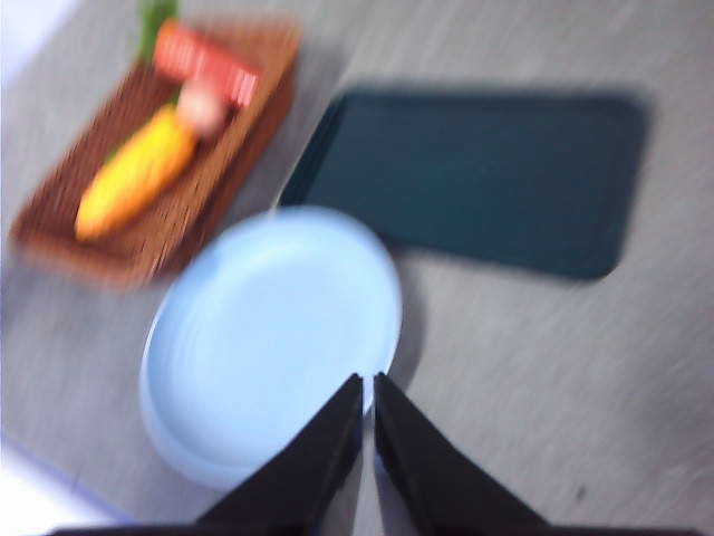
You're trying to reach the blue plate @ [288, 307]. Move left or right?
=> left
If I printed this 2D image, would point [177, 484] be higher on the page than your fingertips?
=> no
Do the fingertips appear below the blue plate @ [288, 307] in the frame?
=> yes
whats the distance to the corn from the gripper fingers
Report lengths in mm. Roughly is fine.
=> 421
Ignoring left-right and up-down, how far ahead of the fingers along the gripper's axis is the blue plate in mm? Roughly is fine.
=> 243
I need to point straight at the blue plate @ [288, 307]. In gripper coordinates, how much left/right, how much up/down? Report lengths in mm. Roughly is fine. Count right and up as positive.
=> -60, -97
